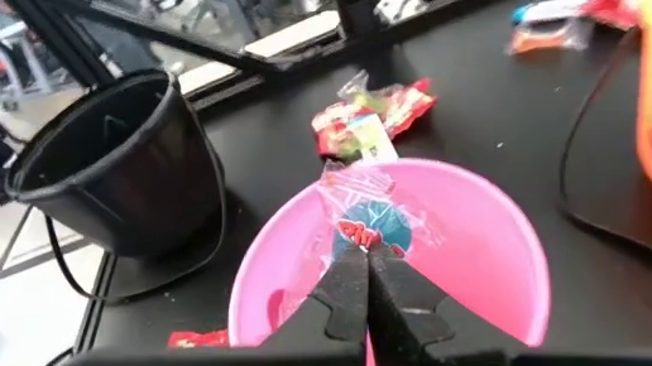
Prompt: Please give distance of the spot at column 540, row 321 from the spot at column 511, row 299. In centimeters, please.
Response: Best guess: 6.4cm.

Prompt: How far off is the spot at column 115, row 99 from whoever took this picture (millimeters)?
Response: That's 447mm.

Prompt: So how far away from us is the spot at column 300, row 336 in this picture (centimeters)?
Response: It's roughly 6.0cm from the lens.

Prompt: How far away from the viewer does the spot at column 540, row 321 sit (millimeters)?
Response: Approximately 145mm.

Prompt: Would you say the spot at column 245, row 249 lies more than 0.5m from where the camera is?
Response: No.

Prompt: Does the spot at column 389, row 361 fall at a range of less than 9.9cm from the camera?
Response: Yes.

